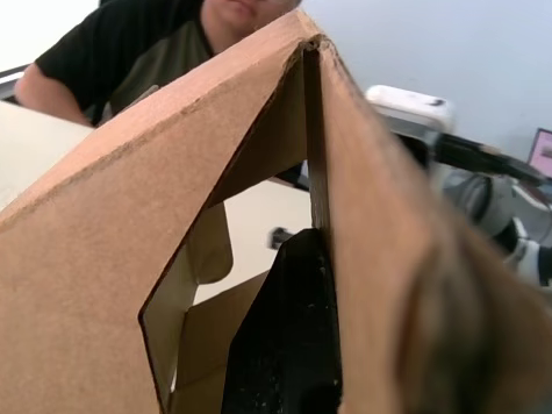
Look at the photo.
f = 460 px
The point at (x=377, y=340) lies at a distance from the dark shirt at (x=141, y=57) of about 915 millimetres.
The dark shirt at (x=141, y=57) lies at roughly 875 millimetres from the camera.
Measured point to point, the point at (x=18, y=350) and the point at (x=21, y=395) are 7 millimetres apart.
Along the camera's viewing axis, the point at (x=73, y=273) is 63 millimetres out.
